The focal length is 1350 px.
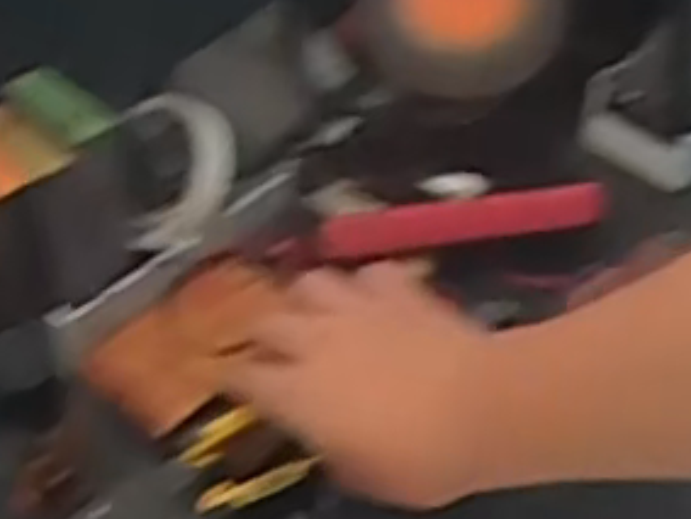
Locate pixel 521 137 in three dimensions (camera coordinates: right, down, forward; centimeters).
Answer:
(10.8, -7.5, 85.2)

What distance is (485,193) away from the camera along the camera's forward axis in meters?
0.800

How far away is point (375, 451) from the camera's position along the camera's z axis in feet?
2.022

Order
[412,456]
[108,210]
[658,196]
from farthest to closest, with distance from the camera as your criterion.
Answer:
[658,196] > [108,210] > [412,456]

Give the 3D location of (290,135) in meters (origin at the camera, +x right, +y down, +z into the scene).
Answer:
(-0.033, -0.073, 0.802)

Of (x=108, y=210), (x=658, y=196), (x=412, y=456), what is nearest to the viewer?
(x=412, y=456)

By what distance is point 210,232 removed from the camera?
2.496ft

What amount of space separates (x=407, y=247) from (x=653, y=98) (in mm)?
240

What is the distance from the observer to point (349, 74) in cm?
84.0

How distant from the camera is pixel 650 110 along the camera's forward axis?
0.921 metres

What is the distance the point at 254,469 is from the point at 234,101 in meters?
0.217

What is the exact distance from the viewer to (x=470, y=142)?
84.6cm

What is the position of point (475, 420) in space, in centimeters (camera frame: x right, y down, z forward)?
(5.5, 6.8, 57.8)

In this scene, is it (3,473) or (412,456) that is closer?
(412,456)

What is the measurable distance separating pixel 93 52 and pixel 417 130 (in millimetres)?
229

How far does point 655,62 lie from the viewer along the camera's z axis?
2.962 feet

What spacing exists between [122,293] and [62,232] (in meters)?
0.049

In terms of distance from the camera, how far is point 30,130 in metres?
0.695

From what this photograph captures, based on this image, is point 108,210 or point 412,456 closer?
point 412,456

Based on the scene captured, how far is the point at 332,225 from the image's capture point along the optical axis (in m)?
0.773

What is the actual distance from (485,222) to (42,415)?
0.279 meters

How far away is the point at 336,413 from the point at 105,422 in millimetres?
157
